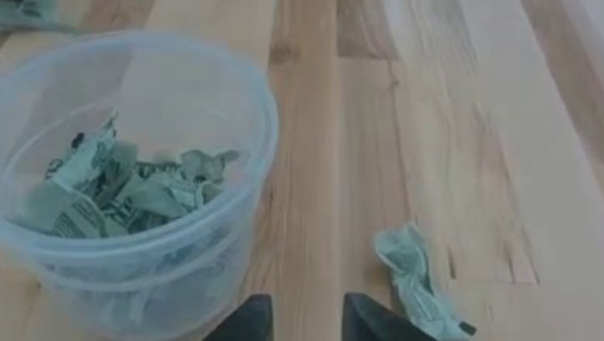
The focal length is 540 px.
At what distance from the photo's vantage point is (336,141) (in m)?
0.299

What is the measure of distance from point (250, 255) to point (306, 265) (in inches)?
1.03

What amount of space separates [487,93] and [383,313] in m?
0.267

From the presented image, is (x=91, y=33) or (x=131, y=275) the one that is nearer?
(x=131, y=275)

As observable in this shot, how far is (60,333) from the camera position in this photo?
0.688 feet

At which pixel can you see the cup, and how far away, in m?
[115, 169], 0.195 m

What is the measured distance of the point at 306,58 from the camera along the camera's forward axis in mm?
352

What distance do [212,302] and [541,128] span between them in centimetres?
21.2

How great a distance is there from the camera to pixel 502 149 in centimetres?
30.1

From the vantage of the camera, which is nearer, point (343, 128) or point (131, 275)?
point (131, 275)

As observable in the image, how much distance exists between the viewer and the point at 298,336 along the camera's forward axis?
0.216 m

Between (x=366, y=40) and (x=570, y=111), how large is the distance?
0.130m

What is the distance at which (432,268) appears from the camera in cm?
24.4

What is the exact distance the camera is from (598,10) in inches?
15.96

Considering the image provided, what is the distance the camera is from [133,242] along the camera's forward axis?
141 millimetres

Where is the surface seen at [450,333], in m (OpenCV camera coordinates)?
(0.059, 0.065, 0.215)

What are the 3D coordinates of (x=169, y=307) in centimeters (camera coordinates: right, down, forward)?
(-5.1, 5.2, 19.9)
